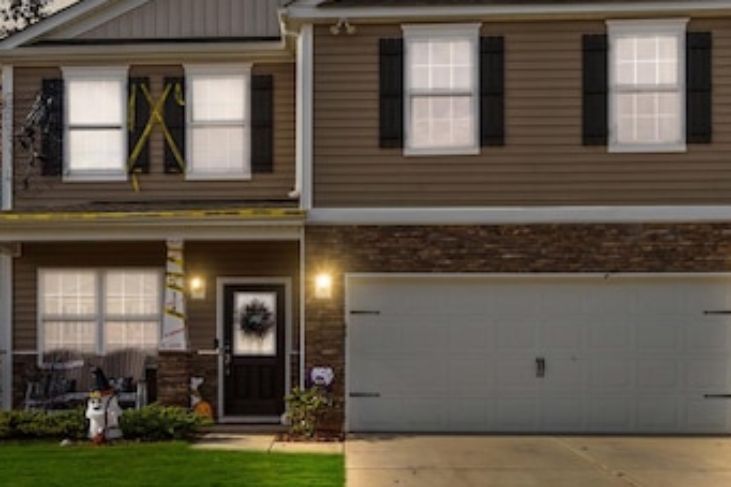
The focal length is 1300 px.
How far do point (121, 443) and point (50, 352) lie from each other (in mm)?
3815

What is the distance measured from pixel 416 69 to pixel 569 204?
2.77 m

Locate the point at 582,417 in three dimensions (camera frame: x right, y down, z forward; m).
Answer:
(2.92, 2.34, 18.03)

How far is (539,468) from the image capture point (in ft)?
46.7

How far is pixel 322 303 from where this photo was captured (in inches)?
701

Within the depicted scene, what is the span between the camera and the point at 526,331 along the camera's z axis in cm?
1802

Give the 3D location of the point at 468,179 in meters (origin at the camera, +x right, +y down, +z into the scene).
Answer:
(1.40, -0.88, 17.83)

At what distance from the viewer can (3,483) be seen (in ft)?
41.4

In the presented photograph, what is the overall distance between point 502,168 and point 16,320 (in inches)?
305

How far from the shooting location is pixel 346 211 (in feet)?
58.5

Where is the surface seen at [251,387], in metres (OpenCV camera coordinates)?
(-1.72, 2.16, 19.66)

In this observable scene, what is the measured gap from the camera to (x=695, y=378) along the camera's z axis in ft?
59.0

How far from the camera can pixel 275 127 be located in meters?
19.6

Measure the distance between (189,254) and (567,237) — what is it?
223 inches

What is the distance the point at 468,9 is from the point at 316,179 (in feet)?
10.2

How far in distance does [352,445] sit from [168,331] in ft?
11.4

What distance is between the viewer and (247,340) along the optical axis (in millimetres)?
19698

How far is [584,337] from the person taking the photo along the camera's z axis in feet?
59.0
